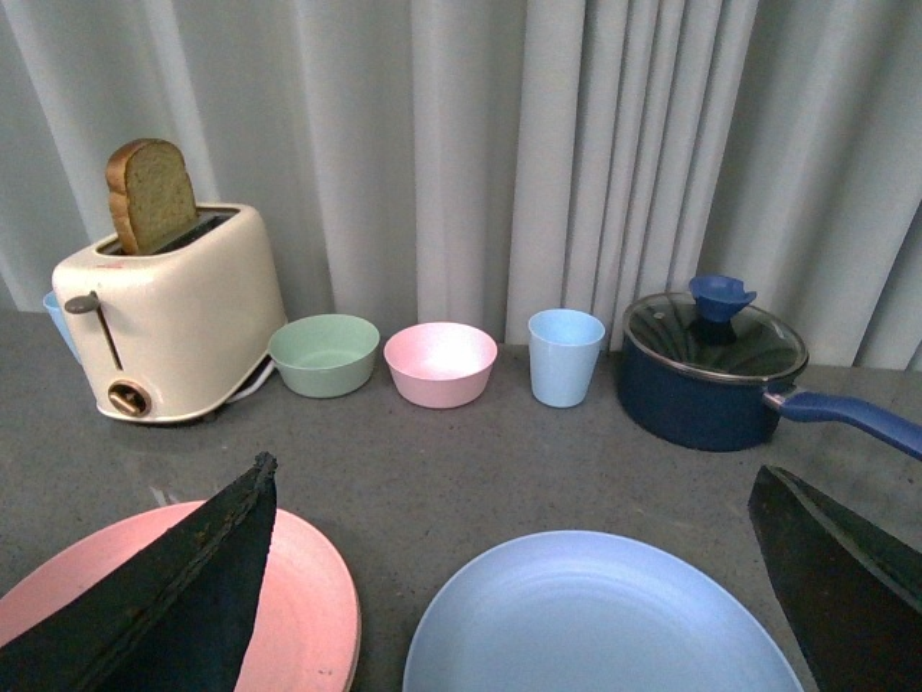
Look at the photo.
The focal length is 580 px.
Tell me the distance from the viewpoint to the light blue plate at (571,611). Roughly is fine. Roughly 378 millimetres.
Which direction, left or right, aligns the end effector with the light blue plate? Looks like right.
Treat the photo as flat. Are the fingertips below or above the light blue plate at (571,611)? The fingertips appear above the light blue plate at (571,611) in the photo.
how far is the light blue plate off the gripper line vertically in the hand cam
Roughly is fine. 268 millimetres down.
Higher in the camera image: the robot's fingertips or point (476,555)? In the camera image, the robot's fingertips appear higher than point (476,555).
